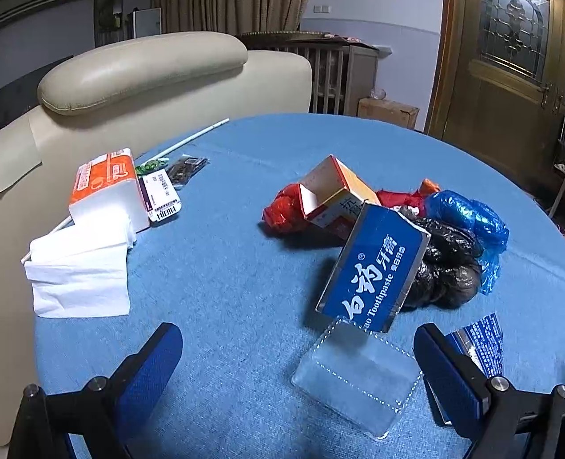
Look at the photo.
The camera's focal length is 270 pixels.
is the spot at (394, 151) more distant from the lens than the orange-white carton at pixel (336, 196)
Return JSON.
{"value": true}
is the tissue pack at pixel (106, 186) more distant from the lens than the white straw at pixel (194, 136)
Return JSON.
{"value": false}
is the blue cloth at pixel (229, 275) more distant from the lens than the blue toothpaste box at pixel (374, 271)
Return JSON.
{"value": true}
is the blue plastic bag at pixel (470, 215) more distant from the lens than the cream sofa at pixel (118, 75)
Return JSON.
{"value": false}
